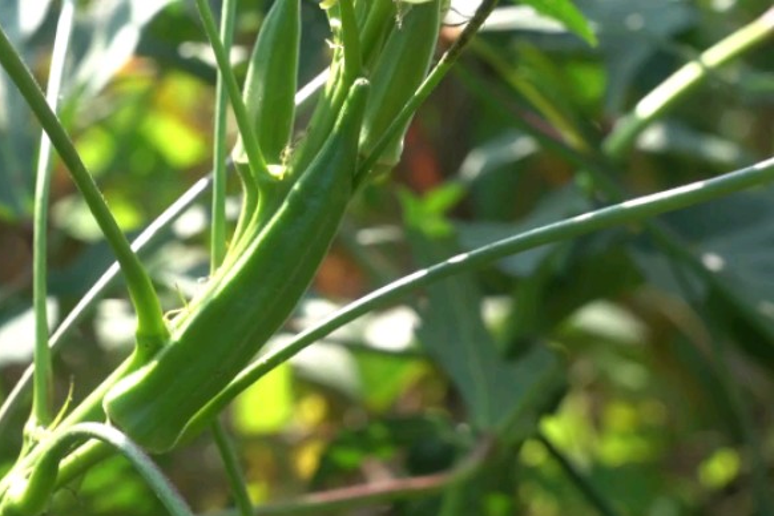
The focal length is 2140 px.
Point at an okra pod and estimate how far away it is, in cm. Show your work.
Location: (244, 295)
Edges: (137, 442), (366, 83)
Size in pixels = √((366 − 137)² + (442 − 83)²) = 426 px
Real size ≈ 14.0 cm
Depth = focal length × real size ÷ size in pixels = 2140 × 14.0 ÷ 426 = 70.3 cm
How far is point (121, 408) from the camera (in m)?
0.711
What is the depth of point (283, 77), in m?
0.734
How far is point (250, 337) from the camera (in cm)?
70.5
